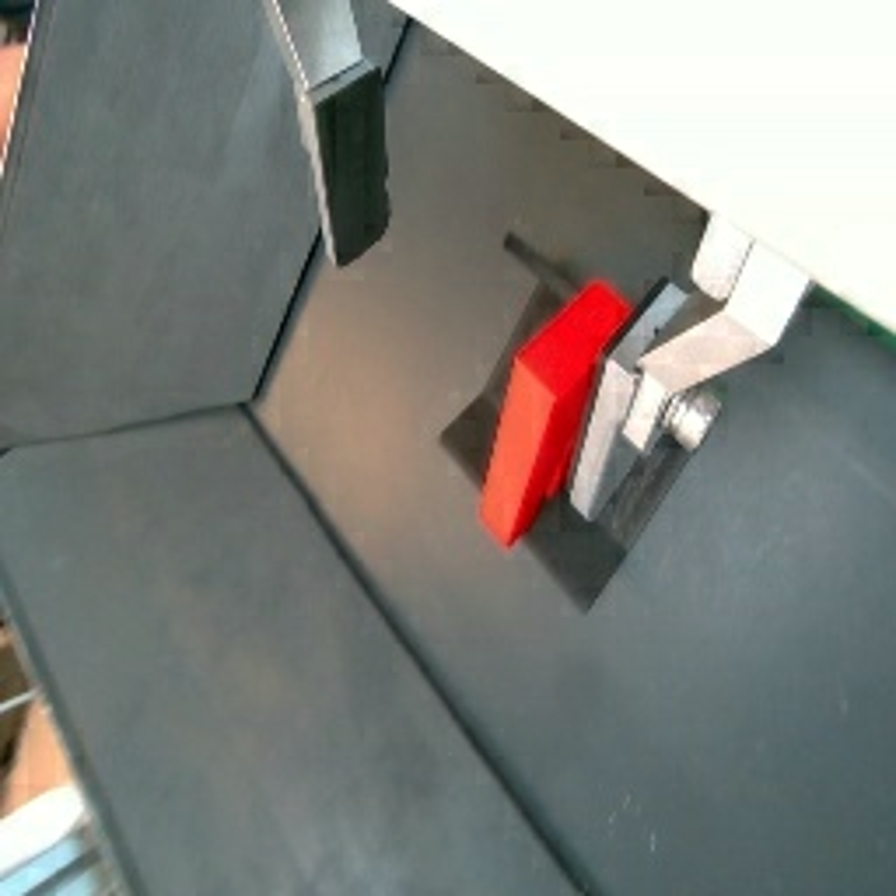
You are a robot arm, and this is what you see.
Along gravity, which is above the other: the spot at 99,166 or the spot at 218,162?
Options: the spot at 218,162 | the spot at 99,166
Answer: the spot at 99,166
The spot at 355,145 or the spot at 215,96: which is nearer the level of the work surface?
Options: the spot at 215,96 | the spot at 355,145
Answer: the spot at 215,96
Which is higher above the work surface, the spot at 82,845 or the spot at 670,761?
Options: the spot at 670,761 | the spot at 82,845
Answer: the spot at 82,845
